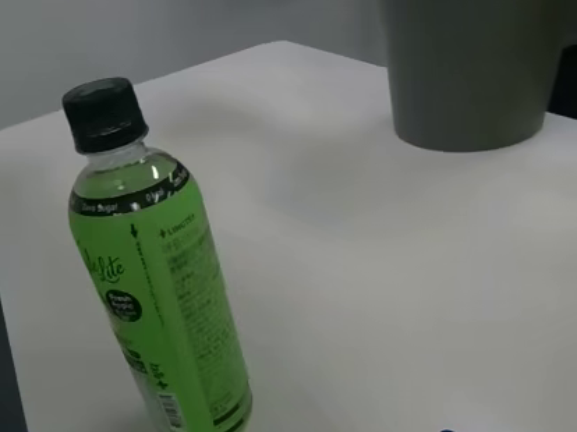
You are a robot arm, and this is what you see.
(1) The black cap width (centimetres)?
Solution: 2.8 centimetres.
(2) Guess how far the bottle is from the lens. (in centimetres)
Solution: 23.3 centimetres.
